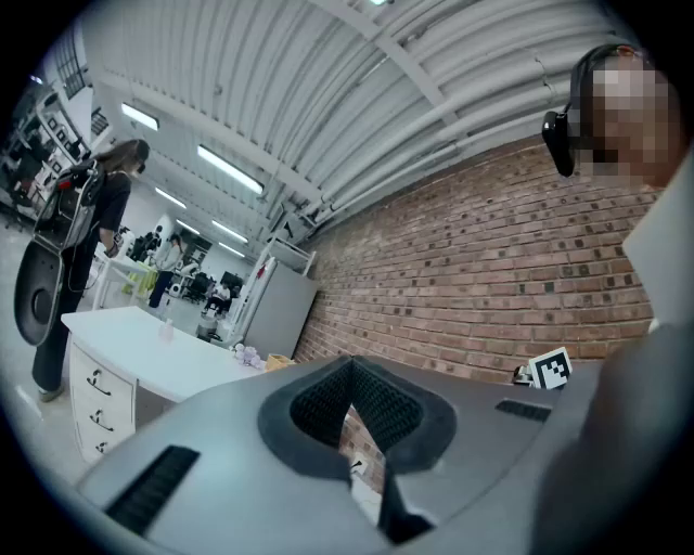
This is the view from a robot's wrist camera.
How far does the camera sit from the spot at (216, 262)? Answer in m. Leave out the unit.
4.395
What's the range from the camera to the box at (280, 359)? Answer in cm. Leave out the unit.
91.2
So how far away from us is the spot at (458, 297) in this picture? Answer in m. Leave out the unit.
0.696
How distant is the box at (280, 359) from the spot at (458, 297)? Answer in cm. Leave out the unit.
105.9
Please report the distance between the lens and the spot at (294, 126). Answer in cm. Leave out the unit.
144.3
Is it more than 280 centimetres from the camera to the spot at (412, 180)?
no
